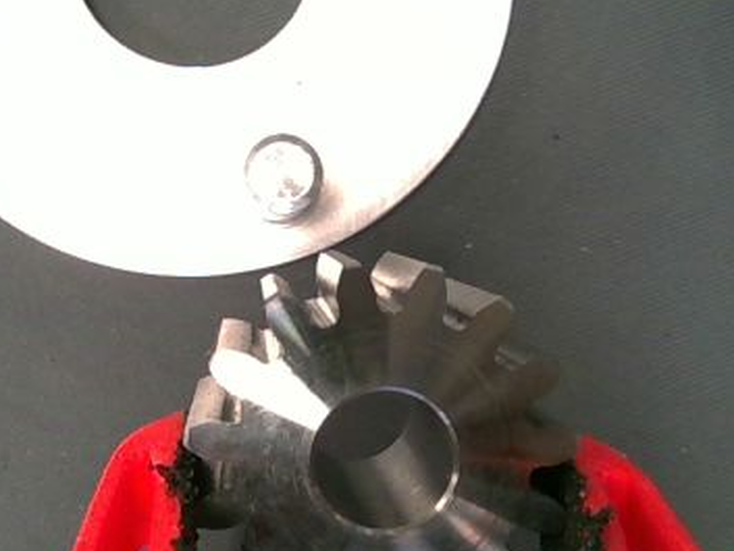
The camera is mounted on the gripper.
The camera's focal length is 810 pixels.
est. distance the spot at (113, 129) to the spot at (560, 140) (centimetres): 10
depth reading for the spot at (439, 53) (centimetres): 17
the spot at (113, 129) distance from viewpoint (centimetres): 16
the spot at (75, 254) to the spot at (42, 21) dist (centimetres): 5
